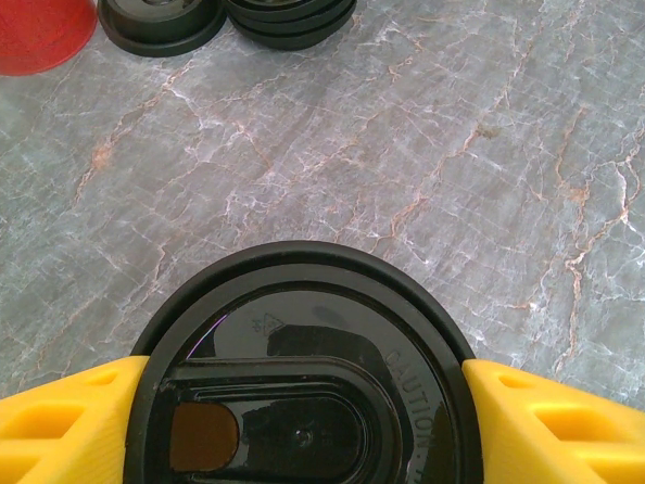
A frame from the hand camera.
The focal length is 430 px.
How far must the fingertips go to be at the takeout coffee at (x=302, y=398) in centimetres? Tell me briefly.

0.5 centimetres, roughly.

